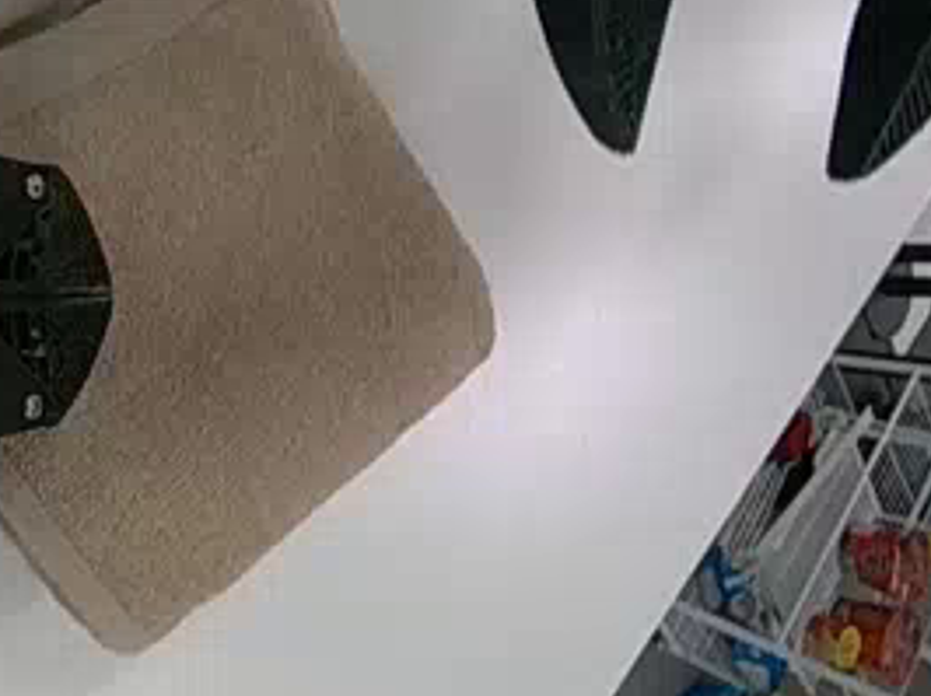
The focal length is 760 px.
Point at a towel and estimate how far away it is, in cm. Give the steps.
Position in the image: (295, 257)
Edges: (26, 44), (306, 513)
Size in pixels = sqrt((306 - 26)^2 + (513 - 44)^2) = 546 px
Real size ≈ 16.2 cm
Depth = focal length * real size / size in pixels = 760 * 16.2 / 546 = 22.5 cm
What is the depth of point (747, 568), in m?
1.56
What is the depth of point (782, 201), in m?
0.49
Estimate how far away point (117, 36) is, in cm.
21.7
